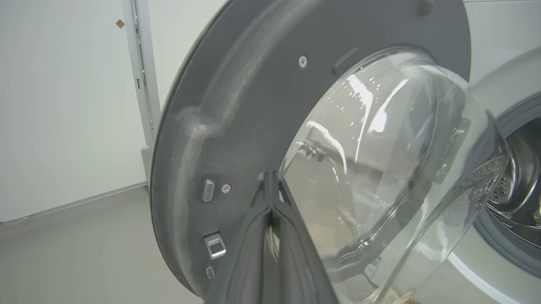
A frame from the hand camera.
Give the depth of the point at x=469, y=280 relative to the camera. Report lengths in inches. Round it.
~15 inches.
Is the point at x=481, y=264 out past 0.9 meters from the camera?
No.
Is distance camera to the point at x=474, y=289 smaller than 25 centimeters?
No.
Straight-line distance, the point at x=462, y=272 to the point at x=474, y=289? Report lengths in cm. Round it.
~4 centimeters.
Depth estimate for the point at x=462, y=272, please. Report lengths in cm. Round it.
~40 centimeters.
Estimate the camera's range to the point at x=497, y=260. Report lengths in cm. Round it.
~36 centimeters.
